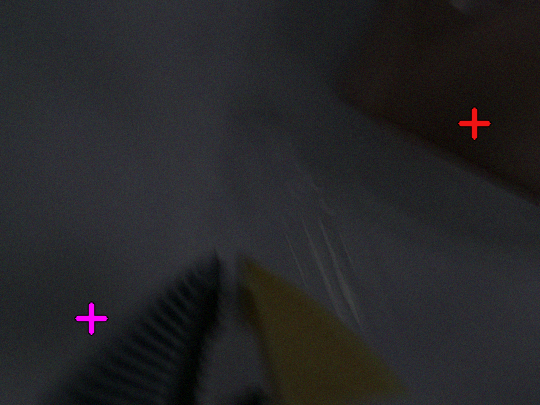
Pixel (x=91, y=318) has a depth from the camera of twenty-two centimetres.
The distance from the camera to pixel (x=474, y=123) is eighteen centimetres.
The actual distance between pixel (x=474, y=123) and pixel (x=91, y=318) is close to nineteen centimetres.
